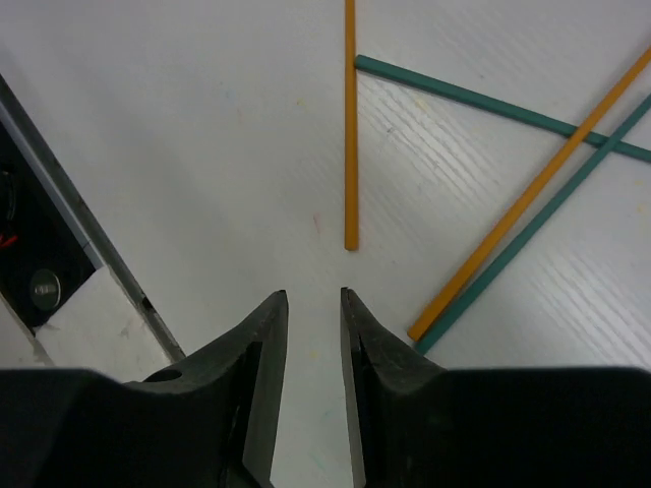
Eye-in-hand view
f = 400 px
Which of the spot at pixel <247, 134> and the spot at pixel <514, 300> is the camera farther from?
spot at pixel <247, 134>
When you look at this picture and think about how far things are from the camera, which would you say is nearer, the spot at pixel <589, 189> or the orange stick seen at <350, 122>?
spot at pixel <589, 189>
Could you estimate how much farther the spot at pixel <168, 15> is from the camera than the spot at pixel <475, 249> (cm)?
5.6
camera to the spot at pixel <62, 41> distance pls
(Unit: cm)
28.8
Given 61 cm, is the spot at pixel <154, 142> nearer the camera than that?
yes
Could you tell me how far apart the orange stick seen at <350, 122> and the spot at pixel <154, 142> really are (cm)?
13.5
